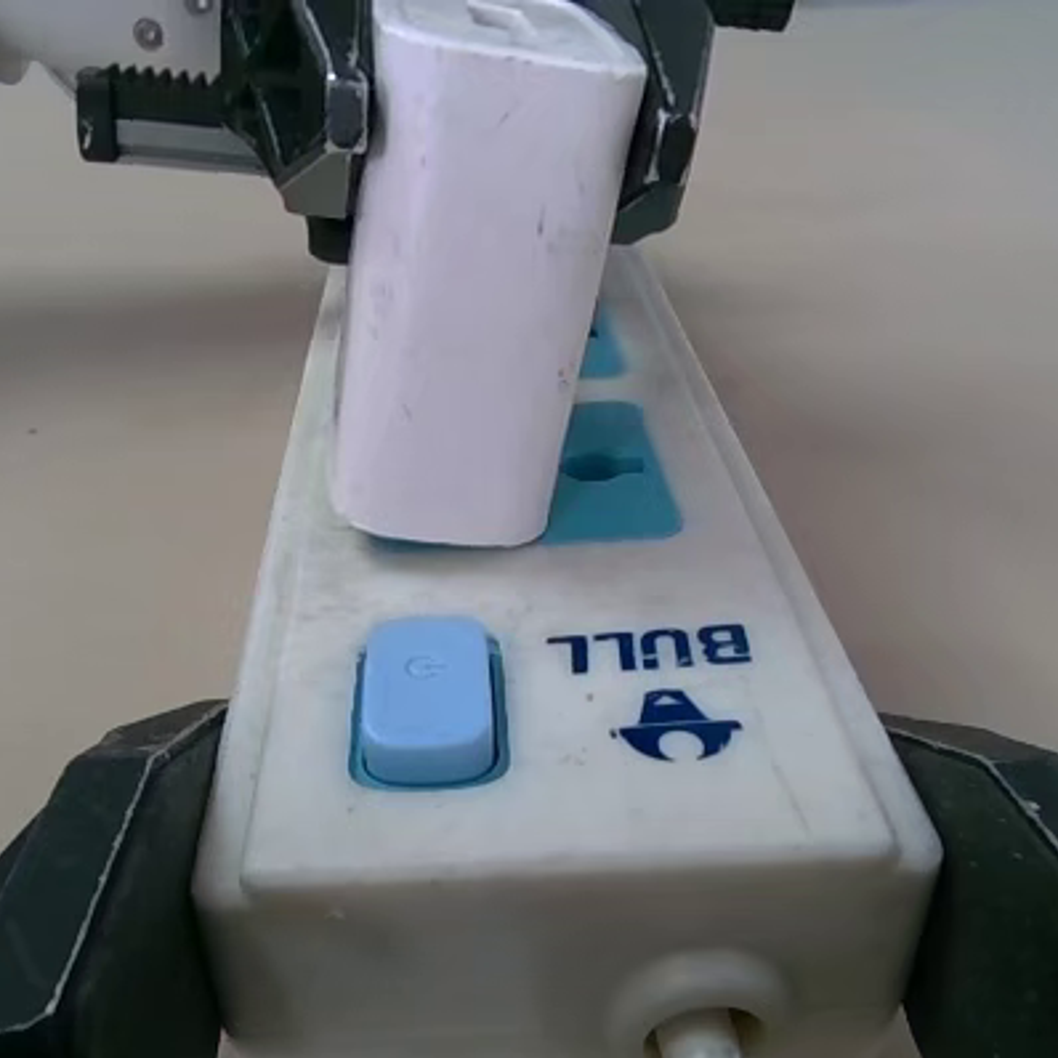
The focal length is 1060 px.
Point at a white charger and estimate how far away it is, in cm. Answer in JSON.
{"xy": [479, 280], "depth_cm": 9.2}
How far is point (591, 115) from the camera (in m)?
0.085
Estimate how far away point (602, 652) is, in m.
0.095
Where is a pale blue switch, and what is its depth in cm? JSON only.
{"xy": [426, 697], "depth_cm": 8.7}
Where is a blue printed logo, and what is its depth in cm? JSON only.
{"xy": [665, 687], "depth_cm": 9.1}
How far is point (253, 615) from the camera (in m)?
0.103
